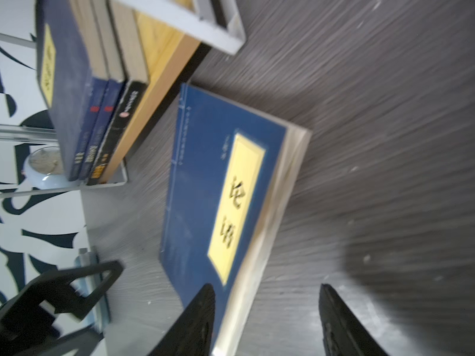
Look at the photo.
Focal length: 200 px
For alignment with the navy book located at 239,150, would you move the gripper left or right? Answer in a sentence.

Measured against the claw, the navy book located at 239,150 lies left.

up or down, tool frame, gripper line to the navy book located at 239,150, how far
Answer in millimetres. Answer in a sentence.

According to the wrist camera, the navy book located at 239,150 sits relative to the claw's center line at 46 mm up.

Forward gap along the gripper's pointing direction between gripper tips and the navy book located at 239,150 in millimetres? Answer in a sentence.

Projected onto the approach axis, the distance from the fingertips to the navy book located at 239,150 comes to 61 mm.

